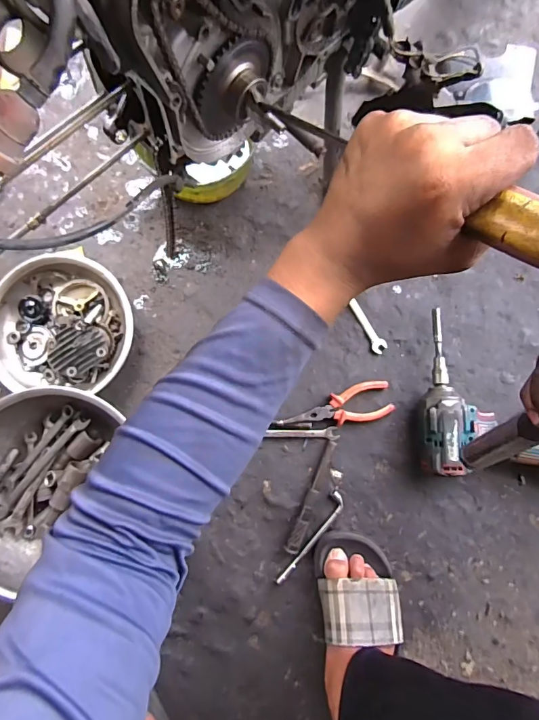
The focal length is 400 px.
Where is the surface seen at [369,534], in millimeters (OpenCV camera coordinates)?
(147, 256, 586)

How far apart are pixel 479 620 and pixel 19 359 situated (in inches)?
30.42

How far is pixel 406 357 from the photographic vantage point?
602 millimetres

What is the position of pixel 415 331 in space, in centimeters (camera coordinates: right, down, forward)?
(22.2, -4.3, 60.7)

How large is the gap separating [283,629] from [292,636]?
0.052ft

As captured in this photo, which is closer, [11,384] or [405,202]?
[405,202]

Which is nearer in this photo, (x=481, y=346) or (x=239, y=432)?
(x=239, y=432)

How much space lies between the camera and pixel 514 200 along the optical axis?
0.188 meters

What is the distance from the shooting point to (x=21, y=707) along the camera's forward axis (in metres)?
0.175

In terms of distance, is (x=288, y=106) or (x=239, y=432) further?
(x=288, y=106)

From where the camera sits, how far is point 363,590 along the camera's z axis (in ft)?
1.749

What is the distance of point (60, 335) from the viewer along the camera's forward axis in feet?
1.899

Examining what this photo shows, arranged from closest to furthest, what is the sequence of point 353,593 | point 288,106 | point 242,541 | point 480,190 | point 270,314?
point 480,190 → point 270,314 → point 288,106 → point 353,593 → point 242,541

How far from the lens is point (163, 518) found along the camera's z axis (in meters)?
0.240

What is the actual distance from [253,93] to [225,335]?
0.660ft

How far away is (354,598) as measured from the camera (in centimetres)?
52.8

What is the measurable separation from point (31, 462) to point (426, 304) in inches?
24.36

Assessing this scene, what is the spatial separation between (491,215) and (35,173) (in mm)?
676

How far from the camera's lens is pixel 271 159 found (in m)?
0.628

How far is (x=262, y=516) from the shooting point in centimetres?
58.8

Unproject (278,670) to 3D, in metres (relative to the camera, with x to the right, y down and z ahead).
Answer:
(0.013, 0.440, 0.567)

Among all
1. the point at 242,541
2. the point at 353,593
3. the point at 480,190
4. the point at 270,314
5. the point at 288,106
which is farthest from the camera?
the point at 242,541

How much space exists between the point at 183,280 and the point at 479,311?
45.1cm
